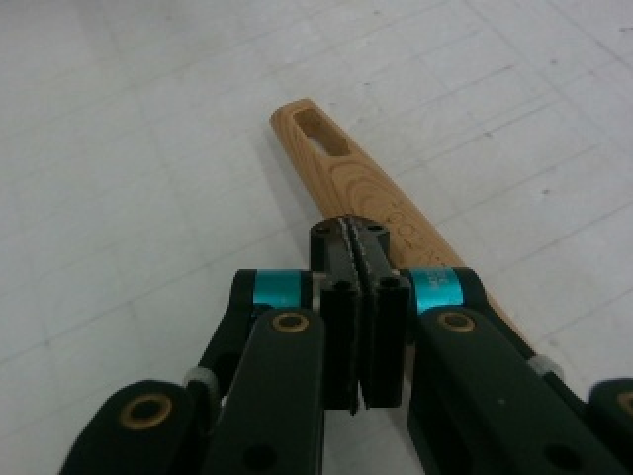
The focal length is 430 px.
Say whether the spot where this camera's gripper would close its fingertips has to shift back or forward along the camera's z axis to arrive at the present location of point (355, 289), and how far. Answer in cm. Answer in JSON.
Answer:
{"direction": "back", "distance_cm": 4.0}

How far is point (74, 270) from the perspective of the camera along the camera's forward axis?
123 mm

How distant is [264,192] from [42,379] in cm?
7.9

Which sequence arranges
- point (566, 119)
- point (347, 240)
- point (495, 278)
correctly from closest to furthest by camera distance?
point (347, 240), point (495, 278), point (566, 119)

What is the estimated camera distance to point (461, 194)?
0.13 m

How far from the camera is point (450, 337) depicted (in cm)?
6.3

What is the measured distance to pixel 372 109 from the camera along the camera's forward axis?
0.467ft

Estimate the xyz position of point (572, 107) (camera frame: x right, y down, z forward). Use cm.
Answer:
(8.1, -4.1, 13.8)

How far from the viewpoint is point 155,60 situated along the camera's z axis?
0.16 m

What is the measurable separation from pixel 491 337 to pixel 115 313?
0.10m

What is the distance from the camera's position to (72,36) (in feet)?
0.55

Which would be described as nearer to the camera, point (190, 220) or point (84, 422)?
point (84, 422)

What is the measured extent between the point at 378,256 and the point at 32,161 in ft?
0.42

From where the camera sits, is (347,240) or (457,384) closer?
(457,384)

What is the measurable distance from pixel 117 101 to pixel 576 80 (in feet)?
0.51

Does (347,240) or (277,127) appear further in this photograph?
(277,127)

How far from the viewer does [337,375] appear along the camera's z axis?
0.245 ft

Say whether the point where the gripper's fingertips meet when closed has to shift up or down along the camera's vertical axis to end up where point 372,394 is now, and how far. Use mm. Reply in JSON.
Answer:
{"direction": "down", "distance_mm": 21}

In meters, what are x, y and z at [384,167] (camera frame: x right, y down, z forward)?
(0.021, -0.021, 0.132)

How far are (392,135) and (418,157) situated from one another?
11 millimetres

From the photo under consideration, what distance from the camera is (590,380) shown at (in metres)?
0.10

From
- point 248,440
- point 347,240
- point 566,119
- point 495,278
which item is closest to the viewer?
point 248,440

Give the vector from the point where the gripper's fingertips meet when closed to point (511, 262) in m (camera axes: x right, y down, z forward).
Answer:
(0.047, 0.000, 0.004)

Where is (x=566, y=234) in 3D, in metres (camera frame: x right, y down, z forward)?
(0.068, -0.001, 0.119)

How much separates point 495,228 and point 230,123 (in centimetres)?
8.9

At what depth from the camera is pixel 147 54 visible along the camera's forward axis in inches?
6.34

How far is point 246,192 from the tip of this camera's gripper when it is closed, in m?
0.04
